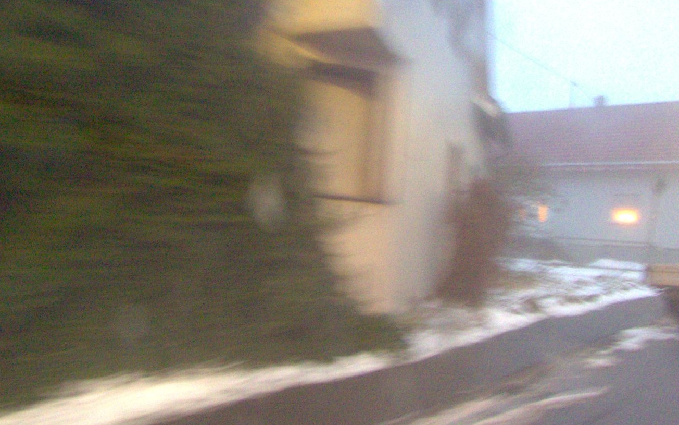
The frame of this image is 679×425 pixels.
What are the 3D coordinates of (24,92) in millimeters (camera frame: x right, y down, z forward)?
(-2281, -842, 3623)

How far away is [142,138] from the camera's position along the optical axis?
420 cm

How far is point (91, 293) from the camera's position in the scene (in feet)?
13.1

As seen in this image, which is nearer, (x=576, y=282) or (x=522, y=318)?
(x=522, y=318)

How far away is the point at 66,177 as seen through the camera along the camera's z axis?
13.3 feet

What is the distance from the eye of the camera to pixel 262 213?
5142mm

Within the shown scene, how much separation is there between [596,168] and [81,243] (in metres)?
27.5

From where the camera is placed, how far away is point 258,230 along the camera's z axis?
5.19 m

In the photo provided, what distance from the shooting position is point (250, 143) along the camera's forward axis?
5.37m

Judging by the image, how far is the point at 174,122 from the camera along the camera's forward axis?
4.50 meters

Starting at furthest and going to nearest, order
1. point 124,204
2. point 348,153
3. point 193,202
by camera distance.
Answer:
point 348,153 → point 193,202 → point 124,204

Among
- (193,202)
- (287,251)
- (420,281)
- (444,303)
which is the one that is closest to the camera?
(193,202)

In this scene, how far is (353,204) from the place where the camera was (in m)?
5.99

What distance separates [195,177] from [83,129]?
100 centimetres

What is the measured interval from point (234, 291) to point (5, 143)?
7.33 ft

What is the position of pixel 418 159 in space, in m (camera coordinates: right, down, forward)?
(1.05, -0.68, 7.10)

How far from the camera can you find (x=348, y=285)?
589 cm

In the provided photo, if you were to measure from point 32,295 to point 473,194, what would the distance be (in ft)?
22.9

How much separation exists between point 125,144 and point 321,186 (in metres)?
2.47

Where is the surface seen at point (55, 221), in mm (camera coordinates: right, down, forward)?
(-2156, 65, 3776)

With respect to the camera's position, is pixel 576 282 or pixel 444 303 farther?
pixel 576 282

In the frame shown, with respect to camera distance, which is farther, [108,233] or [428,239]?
[428,239]

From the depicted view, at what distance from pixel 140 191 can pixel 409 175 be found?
3.57 meters
